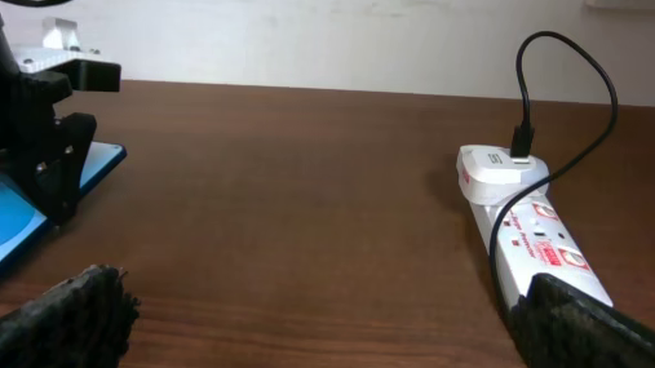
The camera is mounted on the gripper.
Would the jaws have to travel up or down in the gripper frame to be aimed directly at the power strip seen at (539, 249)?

Move the gripper down.

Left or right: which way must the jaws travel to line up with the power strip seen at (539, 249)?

Hmm, right.

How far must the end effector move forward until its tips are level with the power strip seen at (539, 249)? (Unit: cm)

The power strip seen at (539, 249): 17.8 cm.

